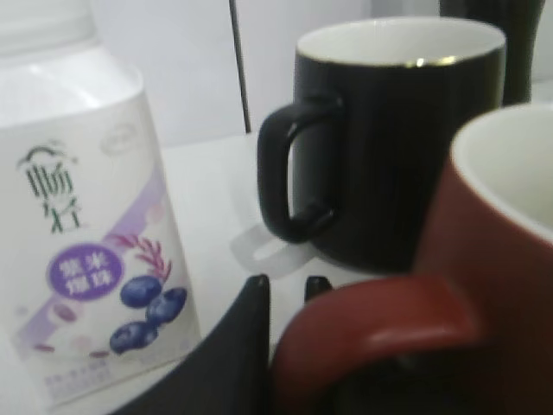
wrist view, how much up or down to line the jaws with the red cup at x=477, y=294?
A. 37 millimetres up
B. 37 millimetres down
A

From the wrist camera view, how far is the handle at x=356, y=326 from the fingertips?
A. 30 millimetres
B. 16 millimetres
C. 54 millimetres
C

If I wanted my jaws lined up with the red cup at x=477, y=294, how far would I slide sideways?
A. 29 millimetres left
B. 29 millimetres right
B

